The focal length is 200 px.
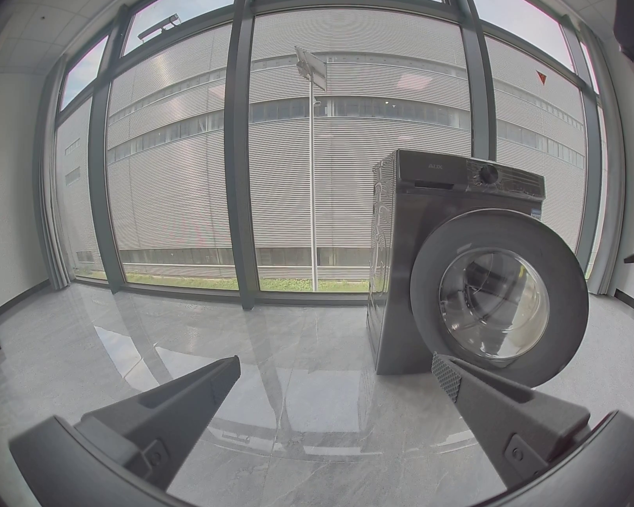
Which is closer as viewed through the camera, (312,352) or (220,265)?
(312,352)

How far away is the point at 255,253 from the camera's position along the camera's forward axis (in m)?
1.325

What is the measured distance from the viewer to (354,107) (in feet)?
3.329

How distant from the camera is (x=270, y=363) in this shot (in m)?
0.843

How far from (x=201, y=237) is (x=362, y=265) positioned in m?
1.115

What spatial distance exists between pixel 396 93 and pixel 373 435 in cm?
162.8

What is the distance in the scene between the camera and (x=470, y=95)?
0.881 metres

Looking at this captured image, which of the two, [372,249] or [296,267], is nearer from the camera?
[372,249]

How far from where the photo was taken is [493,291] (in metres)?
0.593

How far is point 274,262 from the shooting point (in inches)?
52.67

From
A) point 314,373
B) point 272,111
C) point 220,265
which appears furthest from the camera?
point 220,265

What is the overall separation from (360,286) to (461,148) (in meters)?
1.112

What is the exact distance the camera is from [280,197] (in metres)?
1.211

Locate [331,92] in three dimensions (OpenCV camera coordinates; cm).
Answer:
(7.2, -93.9, 100.1)

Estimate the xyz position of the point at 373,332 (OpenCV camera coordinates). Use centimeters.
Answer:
(24.9, 35.6, 85.4)

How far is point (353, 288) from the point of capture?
133.1cm

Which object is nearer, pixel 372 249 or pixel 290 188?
pixel 372 249

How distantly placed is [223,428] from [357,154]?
141.3 centimetres

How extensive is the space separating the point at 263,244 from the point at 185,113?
3.457 feet

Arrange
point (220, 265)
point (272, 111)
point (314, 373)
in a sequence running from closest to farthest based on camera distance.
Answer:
point (314, 373), point (272, 111), point (220, 265)

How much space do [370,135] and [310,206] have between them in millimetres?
549

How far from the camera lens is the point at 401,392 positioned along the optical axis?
25.54 inches

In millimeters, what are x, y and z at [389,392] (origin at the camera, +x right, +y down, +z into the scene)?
(270, 534, 655)
